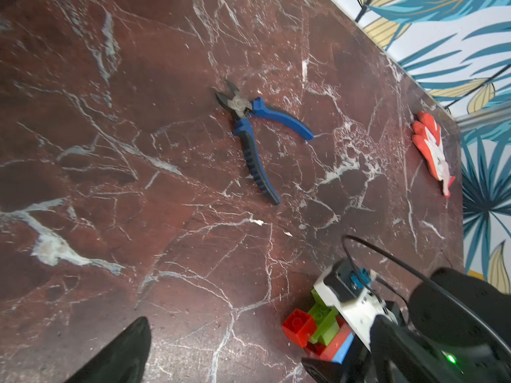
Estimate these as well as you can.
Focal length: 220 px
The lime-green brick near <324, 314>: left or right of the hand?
Right.

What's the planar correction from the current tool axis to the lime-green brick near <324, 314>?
8.5 centimeters to the right / 17.7 centimeters down.

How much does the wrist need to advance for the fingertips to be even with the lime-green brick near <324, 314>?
13.9 centimeters.

